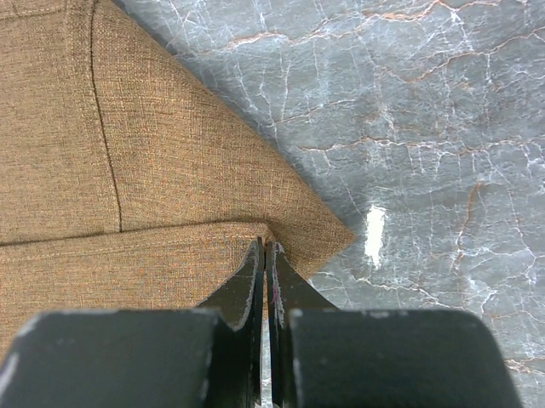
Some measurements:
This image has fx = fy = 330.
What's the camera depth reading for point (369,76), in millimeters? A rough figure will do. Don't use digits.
One hundred fifty millimetres
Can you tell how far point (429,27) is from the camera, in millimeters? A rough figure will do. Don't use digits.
One hundred forty-two millimetres
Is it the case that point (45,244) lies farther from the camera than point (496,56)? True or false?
True
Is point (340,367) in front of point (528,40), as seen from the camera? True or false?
True
